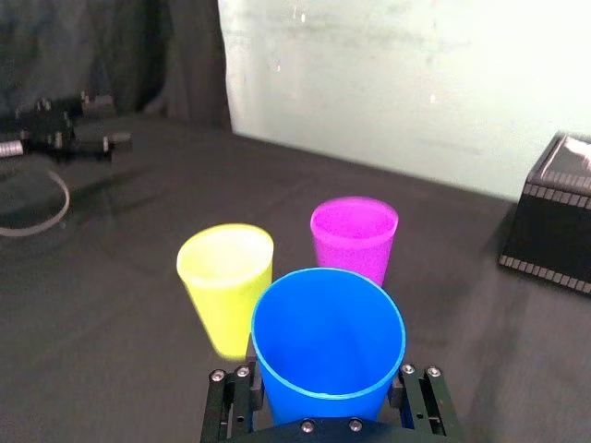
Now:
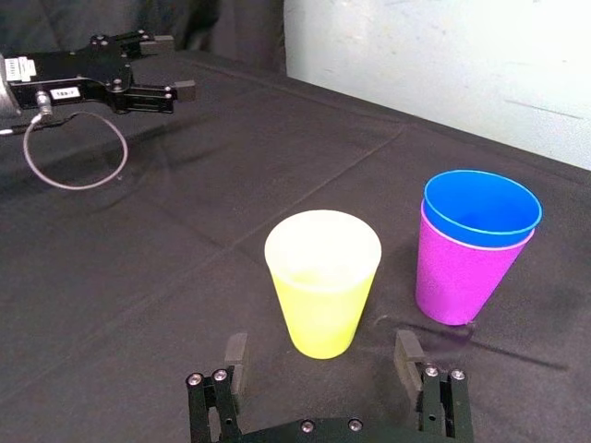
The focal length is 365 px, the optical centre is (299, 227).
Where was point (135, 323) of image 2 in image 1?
[71, 346]
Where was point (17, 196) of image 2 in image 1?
out of view
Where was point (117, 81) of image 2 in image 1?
[58, 138]
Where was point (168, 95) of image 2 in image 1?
[106, 148]
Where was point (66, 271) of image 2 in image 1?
[6, 309]
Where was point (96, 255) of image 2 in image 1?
[36, 292]
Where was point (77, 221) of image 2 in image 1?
[19, 265]
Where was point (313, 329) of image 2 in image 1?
[223, 326]
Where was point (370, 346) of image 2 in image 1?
hidden
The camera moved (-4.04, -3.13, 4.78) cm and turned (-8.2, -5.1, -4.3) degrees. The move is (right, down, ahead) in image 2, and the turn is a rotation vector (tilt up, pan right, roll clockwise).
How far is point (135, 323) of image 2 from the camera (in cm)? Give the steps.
Match in image 1: (71, 346)
Lens distortion: small
Without the rotation = (71, 346) rotated by (8.2, 5.1, 4.3) degrees = (114, 271)
Parallax in y = 271 - 323 = -52 px
Pixels from centre = 271 - 227 = 44 px
Depth = (focal length * move down - pixels from centre * move ahead) / parallax = (365 * (-3.13) - 44 * 4.78) / (-52) = (-1142.45 - 210.32) / (-52) = -1352.77 / (-52) = 26.0 cm
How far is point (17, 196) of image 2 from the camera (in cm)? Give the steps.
Match in image 1: out of view, so can't triangulate
Estimated depth: about 39.5 cm
